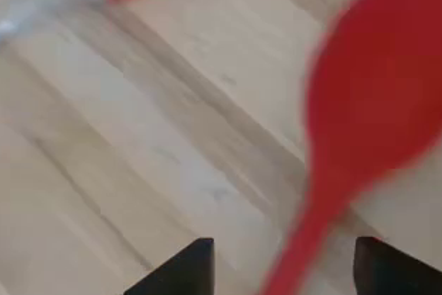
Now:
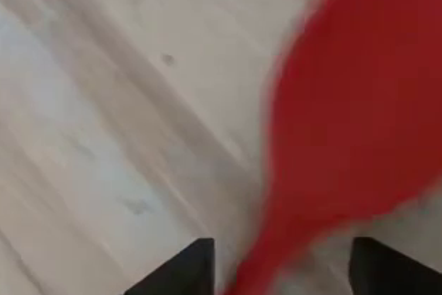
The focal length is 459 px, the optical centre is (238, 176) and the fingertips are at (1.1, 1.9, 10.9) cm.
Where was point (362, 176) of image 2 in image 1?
[380, 145]
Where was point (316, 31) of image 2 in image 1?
[333, 49]
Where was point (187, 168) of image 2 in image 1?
[251, 159]
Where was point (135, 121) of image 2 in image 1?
[208, 129]
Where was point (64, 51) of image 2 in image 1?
[148, 85]
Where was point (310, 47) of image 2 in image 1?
[330, 60]
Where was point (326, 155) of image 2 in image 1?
[352, 134]
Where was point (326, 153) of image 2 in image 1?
[352, 133]
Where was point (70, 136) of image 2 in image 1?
[159, 147]
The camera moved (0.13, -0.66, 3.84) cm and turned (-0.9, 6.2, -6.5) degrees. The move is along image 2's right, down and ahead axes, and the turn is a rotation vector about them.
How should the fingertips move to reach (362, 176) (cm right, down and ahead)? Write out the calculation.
In image 1: (380, 145)
Lens distortion: small
With the camera's turn undone = (380, 145) rotated by (0.9, -6.2, 6.5) degrees = (330, 152)
Shift in x = 330 - 362 = -32 px
Pixels from centre = 330 - 238 = 92 px
Depth = (focal length * move right - pixels from centre * move ahead) / shift = (459 * 0.13 - 92 * 3.84) / (-32) = (59.67 - 353.28) / (-32) = -293.61 / (-32) = 9.2 cm
Right of the camera = (x - centre x) * depth / focal length = (362 - 238) * 9.2 / 459 = 2.5 cm
Down from the camera = (y - centre y) * depth / focal length = (176 - 176) * 9.2 / 459 = 0.0 cm
From the fingertips = (right, down, depth) - fingertips = (2.5, 0.0, 9.2) - (1.1, 1.9, 10.9) = (1.4, -1.9, -1.7) cm
Would closing now pinch that exact spot? no
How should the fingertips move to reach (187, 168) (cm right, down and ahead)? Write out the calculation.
In image 1: (251, 159)
Lens distortion: small
With the camera's turn undone = (251, 159) rotated by (0.9, -6.2, 6.5) degrees = (204, 150)
Shift in y = 150 - 168 = -18 px
Pixels from centre = 150 - 176 = -26 px
Depth = (focal length * move down - pixels from centre * move ahead) / shift = (459 * (-0.66) - (-26) * 3.84) / (-18) = (-302.94 - (-99.84)) / (-18) = -203.1 / (-18) = 11.3 cm
Right of the camera = (x - centre x) * depth / focal length = (187 - 238) * 11.3 / 459 = -1.3 cm
Down from the camera = (y - centre y) * depth / focal length = (168 - 176) * 11.3 / 459 = -0.2 cm
From the fingertips = (right, down, depth) - fingertips = (-1.3, -0.2, 11.3) - (1.1, 1.9, 10.9) = (-2.4, -2.1, 0.4) cm
Would closing now pinch that exact spot? maybe
